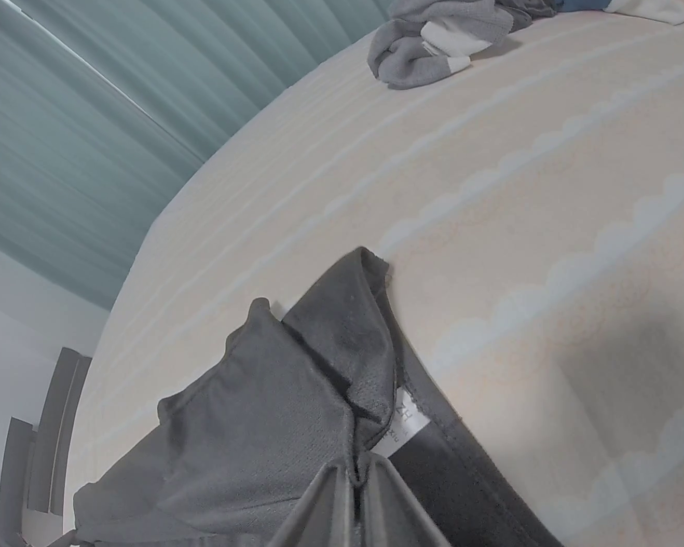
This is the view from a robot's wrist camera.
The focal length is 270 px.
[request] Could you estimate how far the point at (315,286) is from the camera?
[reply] 14 centimeters.
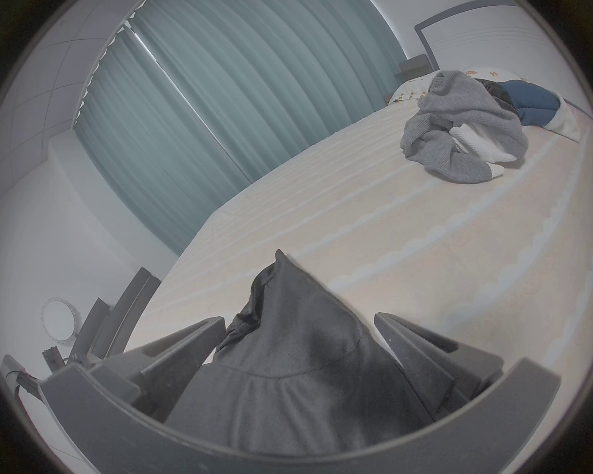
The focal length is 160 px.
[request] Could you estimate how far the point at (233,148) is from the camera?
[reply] 123 centimeters.
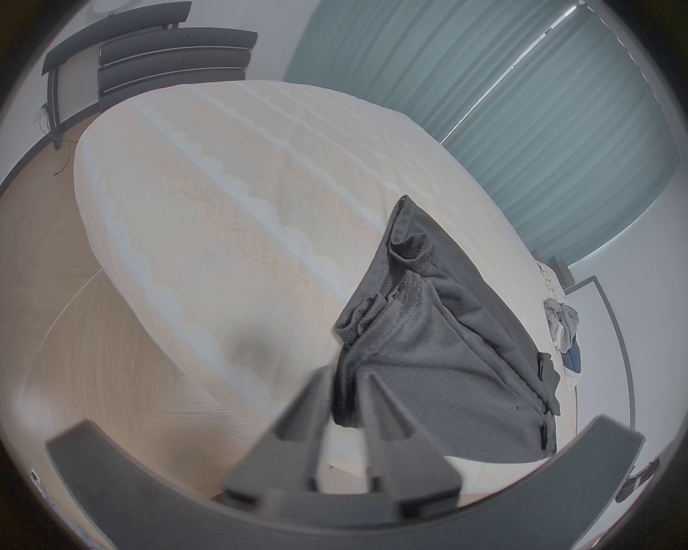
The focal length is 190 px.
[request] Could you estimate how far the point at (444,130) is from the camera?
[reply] 110 centimeters.
